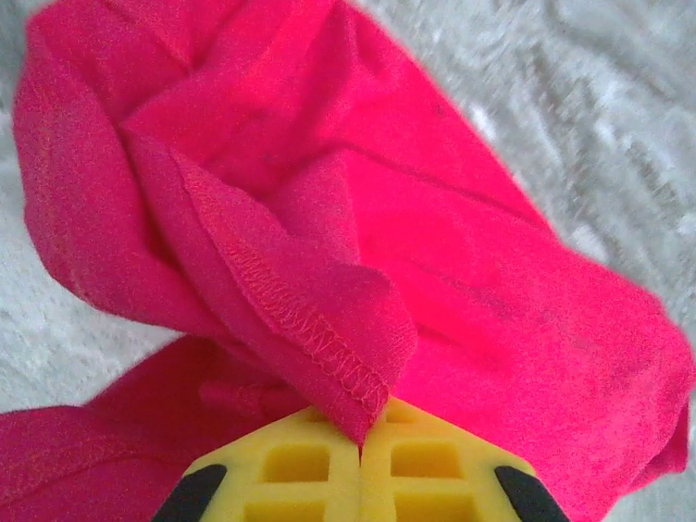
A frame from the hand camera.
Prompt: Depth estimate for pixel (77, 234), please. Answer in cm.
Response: approximately 14.5 cm

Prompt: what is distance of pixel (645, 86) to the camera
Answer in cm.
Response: approximately 42.6 cm

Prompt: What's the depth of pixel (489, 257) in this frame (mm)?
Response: approximately 299 mm

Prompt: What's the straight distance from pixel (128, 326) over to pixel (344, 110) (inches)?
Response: approximately 6.5 in

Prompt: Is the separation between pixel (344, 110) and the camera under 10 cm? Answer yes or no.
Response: no

